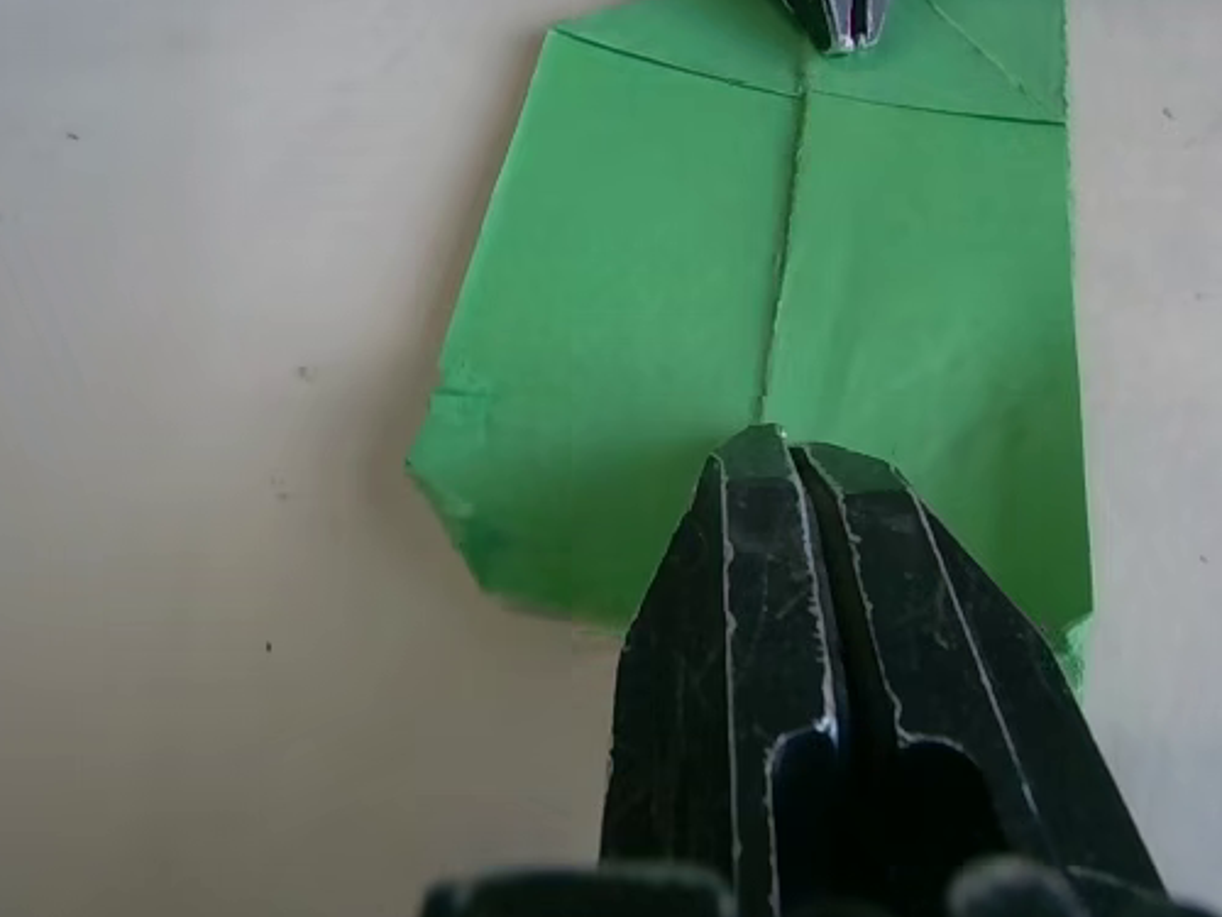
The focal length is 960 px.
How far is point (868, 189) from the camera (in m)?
0.113
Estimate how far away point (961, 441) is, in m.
0.107
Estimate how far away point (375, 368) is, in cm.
10.3
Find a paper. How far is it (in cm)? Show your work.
Location: (746, 228)
Edges: (477, 253), (1066, 231)
Size in pixels = sqrt((1066 - 477)^2 + (253 - 231)^2) = 589 px
Real size ≈ 6.8 cm
Depth = focal length * real size / size in pixels = 960 * 6.8 / 589 = 11.1 cm
